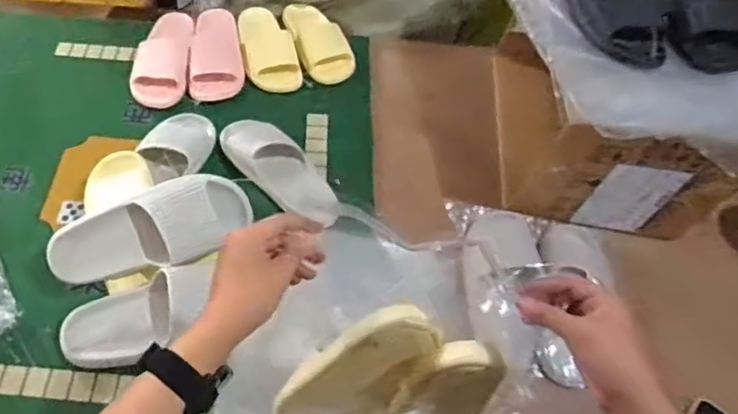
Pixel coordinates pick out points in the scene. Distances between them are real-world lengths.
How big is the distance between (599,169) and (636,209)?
0.359ft

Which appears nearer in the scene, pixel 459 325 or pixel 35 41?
pixel 459 325

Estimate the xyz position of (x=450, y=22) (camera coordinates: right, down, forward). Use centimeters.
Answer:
(15.6, -37.5, 122.3)

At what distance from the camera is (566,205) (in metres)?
0.978

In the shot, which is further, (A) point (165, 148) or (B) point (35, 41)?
(B) point (35, 41)

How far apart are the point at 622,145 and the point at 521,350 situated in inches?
12.05

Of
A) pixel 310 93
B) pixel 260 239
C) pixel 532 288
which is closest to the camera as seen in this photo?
pixel 260 239

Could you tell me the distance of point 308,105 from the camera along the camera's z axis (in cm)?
104.0

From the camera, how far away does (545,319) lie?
52.2 cm

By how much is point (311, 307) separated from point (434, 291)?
0.603 feet

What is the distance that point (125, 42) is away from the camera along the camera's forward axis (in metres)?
1.072

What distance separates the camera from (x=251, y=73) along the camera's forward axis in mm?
1042

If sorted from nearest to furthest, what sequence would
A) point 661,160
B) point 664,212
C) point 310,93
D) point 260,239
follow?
point 260,239 < point 661,160 < point 664,212 < point 310,93

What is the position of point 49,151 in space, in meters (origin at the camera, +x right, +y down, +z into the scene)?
(-0.538, -0.093, 0.912)

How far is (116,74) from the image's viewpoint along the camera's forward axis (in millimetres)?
1036

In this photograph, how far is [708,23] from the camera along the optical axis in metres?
0.885

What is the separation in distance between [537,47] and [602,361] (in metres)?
0.537

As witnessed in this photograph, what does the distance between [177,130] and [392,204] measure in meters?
0.374

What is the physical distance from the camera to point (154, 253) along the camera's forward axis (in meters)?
0.764

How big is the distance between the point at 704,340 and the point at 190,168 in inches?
35.65

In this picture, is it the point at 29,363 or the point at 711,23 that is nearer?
the point at 29,363

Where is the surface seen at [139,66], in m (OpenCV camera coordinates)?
(-0.411, -0.251, 0.987)

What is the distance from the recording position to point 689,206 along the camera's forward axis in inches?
36.76
